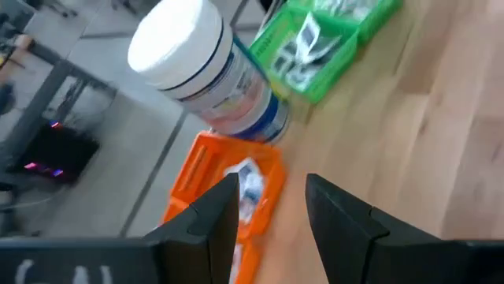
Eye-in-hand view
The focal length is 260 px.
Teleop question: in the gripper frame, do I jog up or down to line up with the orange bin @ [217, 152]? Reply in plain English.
The gripper should go down.

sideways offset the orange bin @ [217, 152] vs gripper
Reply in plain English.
For the orange bin @ [217, 152]: 6.9 cm left.

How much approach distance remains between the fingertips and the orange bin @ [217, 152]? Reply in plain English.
29.0 cm from the fingertips.

